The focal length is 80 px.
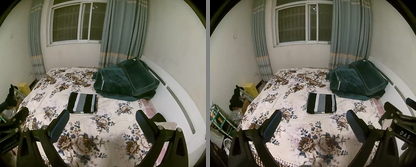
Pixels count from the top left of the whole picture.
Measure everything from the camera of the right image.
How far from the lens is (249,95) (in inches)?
43.31

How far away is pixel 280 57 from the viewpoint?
5.109ft

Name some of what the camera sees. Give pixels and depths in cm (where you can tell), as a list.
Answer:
- window [302, 23]
- yellow box [251, 88]: 118.6 cm
- pillow [369, 74]: 81.6 cm
- floral bedspread [289, 92]: 91.5 cm

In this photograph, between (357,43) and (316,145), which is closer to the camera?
(316,145)

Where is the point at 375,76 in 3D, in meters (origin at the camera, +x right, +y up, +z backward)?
(0.772, 0.126, -0.772)

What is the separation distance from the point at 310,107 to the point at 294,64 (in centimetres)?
122.4

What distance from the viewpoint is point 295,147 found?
43.5 centimetres

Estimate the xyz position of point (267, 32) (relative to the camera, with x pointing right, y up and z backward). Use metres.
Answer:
(-0.979, 1.142, -1.177)

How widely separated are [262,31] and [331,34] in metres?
1.402

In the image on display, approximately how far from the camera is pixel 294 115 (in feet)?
2.201

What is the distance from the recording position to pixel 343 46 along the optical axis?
1.261m

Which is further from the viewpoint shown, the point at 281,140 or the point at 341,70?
the point at 341,70

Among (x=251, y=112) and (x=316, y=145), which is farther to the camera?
(x=251, y=112)

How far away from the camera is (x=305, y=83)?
1062mm

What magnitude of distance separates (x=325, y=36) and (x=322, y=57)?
17.02 inches

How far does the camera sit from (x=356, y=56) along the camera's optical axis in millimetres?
1309

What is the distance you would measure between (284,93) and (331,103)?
558 mm

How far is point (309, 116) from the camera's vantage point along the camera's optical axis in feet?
2.196
